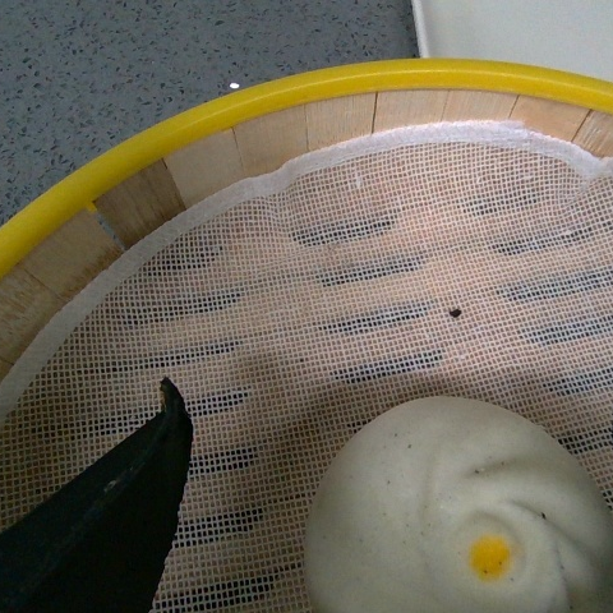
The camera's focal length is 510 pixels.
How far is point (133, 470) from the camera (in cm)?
7.6
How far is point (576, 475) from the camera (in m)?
0.089
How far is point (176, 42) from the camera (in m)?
0.208
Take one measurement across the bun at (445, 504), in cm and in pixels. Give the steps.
Actual size ≈ 5.2 cm
Opposite edges: (312, 504), (605, 504)
Size in the image = 605 - 312 = 293 px
